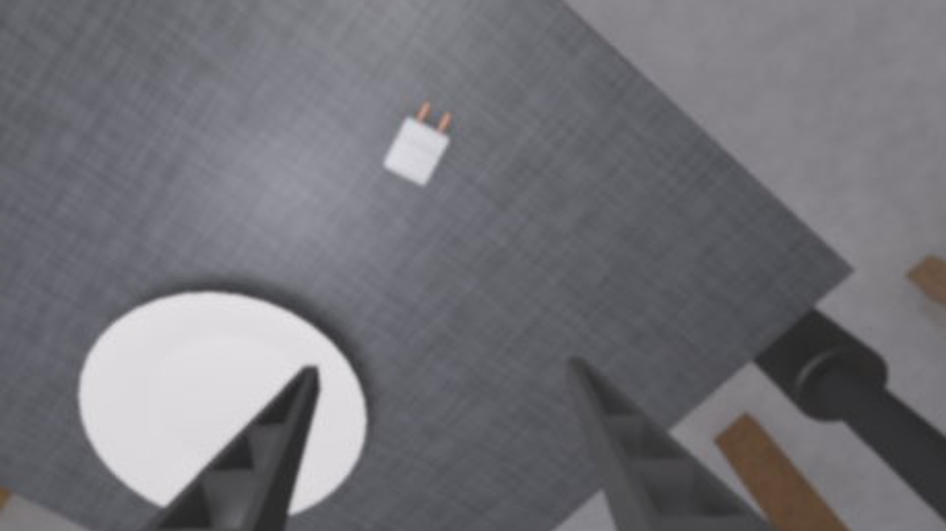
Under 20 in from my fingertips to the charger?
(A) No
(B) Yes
B
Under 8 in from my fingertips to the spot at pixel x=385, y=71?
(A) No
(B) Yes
A
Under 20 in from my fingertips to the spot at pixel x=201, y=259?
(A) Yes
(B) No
A
